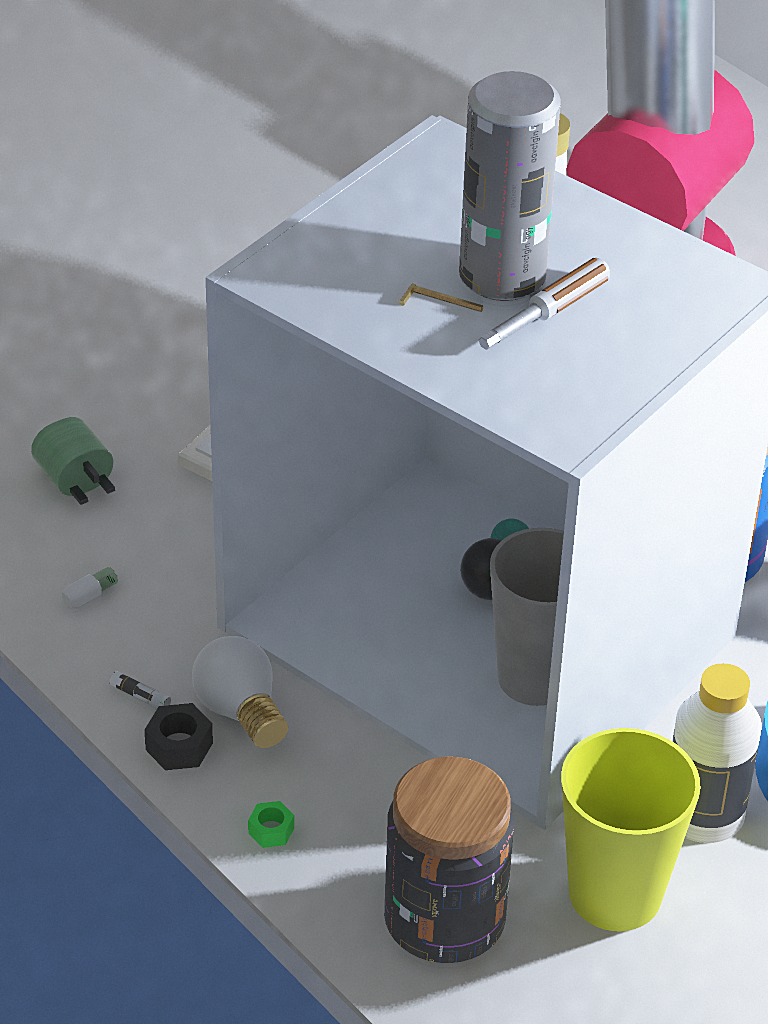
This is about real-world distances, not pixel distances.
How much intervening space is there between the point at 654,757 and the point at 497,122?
0.400 m

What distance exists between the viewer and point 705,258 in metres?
1.571

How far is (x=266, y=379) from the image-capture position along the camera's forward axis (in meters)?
1.644

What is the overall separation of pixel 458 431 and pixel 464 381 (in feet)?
1.163

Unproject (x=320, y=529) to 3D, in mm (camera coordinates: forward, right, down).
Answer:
(1797, -45, 12)

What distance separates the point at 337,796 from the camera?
1651 mm

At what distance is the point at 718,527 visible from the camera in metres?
1.637

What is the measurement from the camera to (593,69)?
89.02 inches

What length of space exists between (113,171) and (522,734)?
70.2cm

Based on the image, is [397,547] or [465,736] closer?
[465,736]

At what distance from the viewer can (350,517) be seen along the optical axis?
1825 millimetres

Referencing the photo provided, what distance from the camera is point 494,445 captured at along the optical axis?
5.965 feet

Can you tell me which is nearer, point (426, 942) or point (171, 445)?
point (426, 942)

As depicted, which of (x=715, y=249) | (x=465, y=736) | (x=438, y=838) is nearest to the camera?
(x=438, y=838)

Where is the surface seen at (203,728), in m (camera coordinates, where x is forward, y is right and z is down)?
(1.664, -0.118, 0.141)

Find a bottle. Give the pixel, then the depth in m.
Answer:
(720, 750), 1.570 m

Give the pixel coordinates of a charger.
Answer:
(73, 458)

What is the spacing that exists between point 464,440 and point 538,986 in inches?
17.62

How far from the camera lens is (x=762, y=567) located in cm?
181.2
